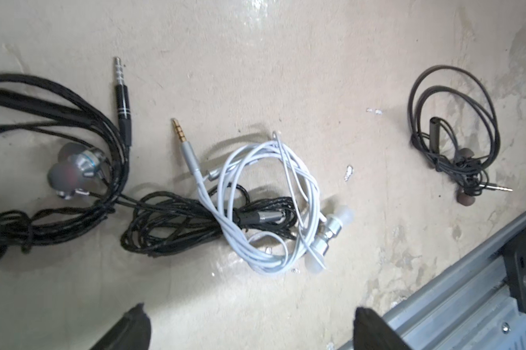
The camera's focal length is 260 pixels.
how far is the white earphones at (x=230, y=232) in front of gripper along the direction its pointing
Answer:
4.2 cm.
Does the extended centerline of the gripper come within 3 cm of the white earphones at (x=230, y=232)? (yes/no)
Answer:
Yes.
